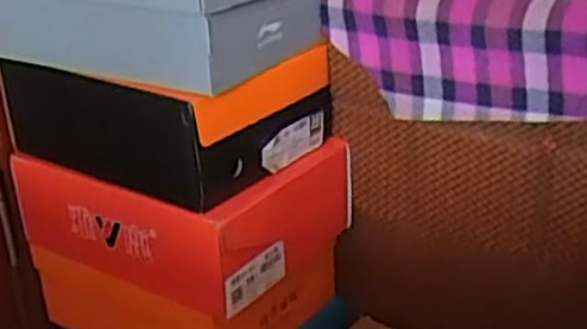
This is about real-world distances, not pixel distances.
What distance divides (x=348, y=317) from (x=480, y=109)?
1.176 feet

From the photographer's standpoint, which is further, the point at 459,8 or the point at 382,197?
the point at 382,197

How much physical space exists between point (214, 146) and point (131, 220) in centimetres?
14.4

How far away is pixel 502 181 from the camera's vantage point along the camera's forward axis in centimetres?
85.9

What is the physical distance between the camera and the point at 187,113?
2.464 ft

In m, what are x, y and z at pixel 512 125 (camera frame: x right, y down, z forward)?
(0.224, -0.040, 0.813)

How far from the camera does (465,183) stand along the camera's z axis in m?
0.884

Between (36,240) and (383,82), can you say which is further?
(36,240)

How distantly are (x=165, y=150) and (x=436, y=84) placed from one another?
0.293 meters

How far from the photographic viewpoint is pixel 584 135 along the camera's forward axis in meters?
0.774

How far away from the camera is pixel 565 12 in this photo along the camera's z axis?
73.5cm

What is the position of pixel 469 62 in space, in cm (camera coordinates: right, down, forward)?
(17.7, -10.3, 80.1)

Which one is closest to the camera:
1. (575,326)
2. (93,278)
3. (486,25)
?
(486,25)

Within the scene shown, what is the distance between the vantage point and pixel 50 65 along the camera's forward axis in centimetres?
86.5

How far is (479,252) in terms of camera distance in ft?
2.984

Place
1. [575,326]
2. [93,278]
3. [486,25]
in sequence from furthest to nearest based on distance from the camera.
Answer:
[93,278], [575,326], [486,25]

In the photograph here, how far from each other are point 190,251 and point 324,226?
19.7cm

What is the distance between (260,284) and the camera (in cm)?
86.3

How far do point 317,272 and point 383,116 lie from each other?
220mm

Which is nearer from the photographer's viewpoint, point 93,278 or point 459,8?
point 459,8

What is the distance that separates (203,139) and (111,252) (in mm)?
220

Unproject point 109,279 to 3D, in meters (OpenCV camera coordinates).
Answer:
(-0.211, 0.133, 0.934)

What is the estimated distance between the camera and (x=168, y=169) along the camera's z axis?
876mm
